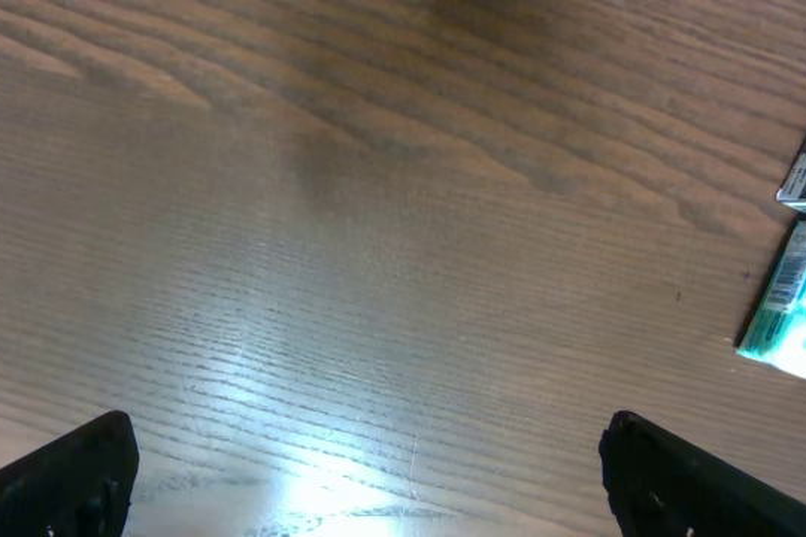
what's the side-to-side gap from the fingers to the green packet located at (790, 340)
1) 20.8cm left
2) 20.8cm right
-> 2
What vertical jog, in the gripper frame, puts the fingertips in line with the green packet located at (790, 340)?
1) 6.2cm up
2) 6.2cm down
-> 2
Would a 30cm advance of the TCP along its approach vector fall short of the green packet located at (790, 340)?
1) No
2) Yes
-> 1
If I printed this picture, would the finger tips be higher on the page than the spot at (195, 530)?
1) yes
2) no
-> 1
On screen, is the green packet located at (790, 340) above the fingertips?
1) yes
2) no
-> 1
